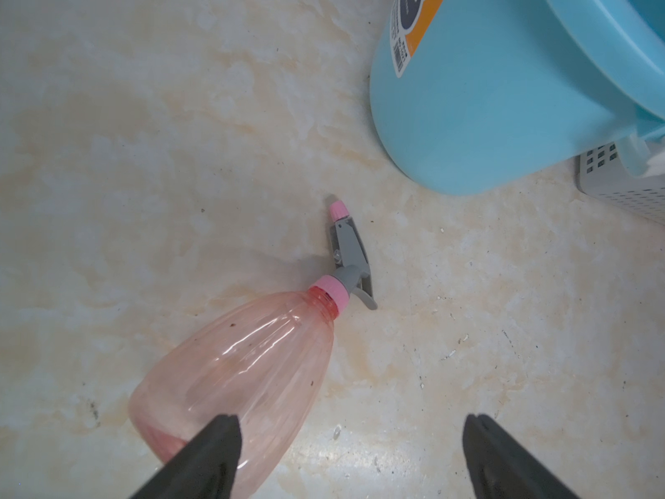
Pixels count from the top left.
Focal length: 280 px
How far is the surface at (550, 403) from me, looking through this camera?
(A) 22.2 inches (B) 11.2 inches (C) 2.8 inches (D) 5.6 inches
(B)
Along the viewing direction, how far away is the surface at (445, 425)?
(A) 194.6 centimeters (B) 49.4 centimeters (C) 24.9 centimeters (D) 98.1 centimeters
(C)
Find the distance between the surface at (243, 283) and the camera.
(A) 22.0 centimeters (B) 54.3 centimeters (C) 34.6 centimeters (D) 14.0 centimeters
(A)
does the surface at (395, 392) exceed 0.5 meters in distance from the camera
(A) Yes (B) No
(B)
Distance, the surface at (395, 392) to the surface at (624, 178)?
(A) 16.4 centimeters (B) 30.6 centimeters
(B)
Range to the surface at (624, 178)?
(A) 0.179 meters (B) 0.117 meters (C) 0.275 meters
(C)
